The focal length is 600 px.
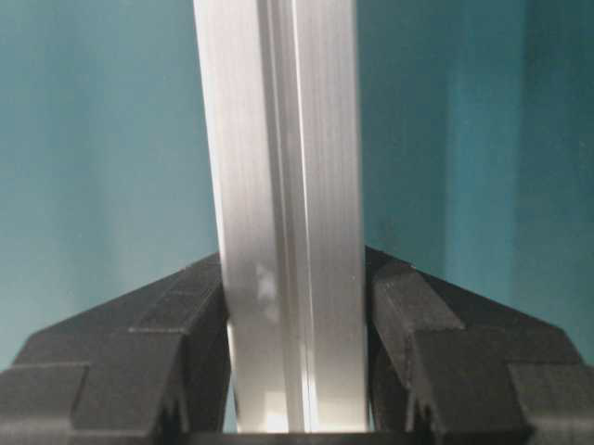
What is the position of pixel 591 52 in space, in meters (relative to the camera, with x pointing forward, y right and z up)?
(0.224, 0.111, 0.067)

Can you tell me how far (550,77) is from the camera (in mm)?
228

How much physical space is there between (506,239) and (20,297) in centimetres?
20.3

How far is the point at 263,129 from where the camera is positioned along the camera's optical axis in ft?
0.374

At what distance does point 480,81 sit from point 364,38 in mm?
47

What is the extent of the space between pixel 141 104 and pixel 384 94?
0.302 ft

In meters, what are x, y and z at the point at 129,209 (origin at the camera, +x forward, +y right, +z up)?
(0.242, -0.066, 0.009)

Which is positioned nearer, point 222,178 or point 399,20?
point 222,178

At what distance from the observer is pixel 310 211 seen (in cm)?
11.8

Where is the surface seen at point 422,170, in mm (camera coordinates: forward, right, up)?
(238, 51, 24)

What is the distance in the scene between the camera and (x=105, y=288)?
253 mm

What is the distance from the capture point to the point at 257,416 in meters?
0.127

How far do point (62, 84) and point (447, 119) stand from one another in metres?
0.146

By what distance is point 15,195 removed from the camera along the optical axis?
23.7 centimetres

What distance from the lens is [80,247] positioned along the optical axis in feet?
0.809

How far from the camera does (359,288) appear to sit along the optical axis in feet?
0.395

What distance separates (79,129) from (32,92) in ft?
0.069

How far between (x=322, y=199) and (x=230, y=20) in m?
0.037

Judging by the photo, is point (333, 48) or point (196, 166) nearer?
point (333, 48)

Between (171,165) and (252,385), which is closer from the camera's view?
(252,385)

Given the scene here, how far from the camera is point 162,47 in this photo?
0.221 meters
